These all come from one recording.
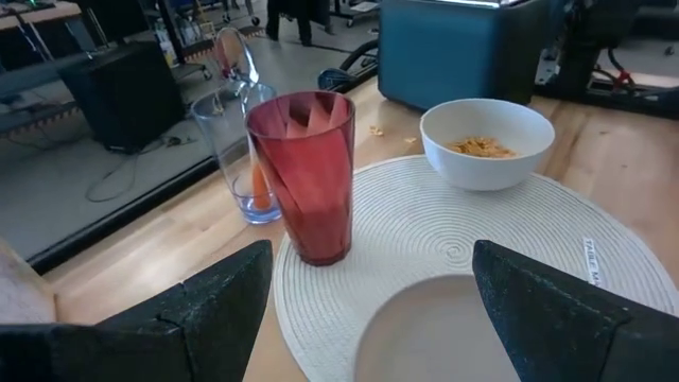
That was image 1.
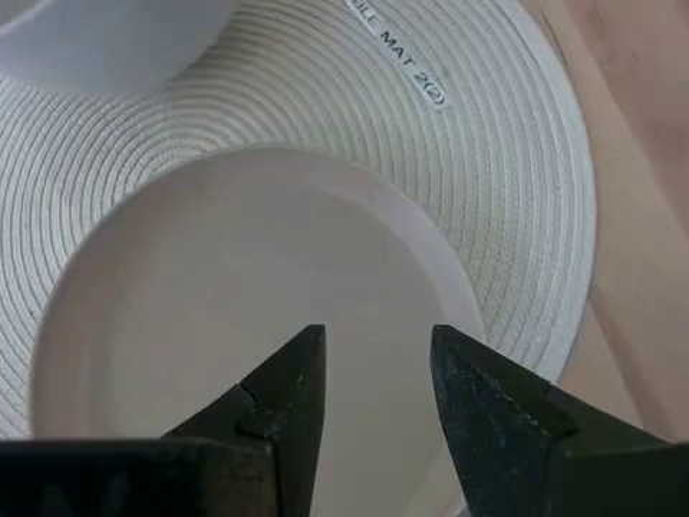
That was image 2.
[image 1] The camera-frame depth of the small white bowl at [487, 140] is 46.1 centimetres.
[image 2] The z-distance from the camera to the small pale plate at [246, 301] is 20.8 centimetres.
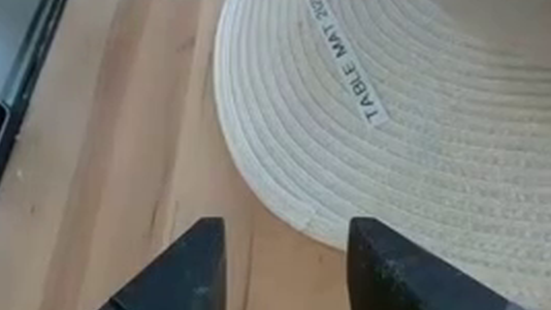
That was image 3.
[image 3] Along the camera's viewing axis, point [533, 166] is 20.3 centimetres out.
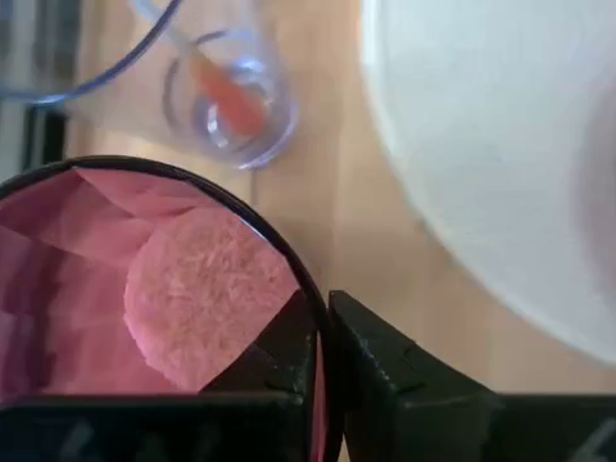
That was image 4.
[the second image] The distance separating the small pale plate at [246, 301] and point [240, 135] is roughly 8.3 centimetres.
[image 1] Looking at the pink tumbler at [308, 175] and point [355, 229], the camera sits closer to the pink tumbler at [308, 175].
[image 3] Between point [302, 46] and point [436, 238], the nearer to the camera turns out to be point [436, 238].
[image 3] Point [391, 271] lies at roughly 8.5 centimetres from the camera.
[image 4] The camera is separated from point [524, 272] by 21.2 centimetres.
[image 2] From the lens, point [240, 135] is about 23.0 centimetres away.
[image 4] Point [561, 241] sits 20.9 centimetres from the camera.
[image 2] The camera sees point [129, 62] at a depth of 18.9 centimetres.
